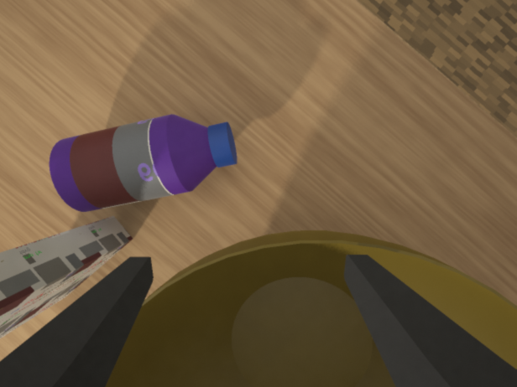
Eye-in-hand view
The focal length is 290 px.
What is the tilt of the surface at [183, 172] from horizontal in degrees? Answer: 46
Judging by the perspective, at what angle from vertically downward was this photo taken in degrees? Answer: 7
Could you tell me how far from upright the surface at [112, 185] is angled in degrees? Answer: 62
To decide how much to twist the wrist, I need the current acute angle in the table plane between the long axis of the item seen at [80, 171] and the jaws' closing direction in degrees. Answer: 11
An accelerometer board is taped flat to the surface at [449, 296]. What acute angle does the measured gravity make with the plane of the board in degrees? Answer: 26
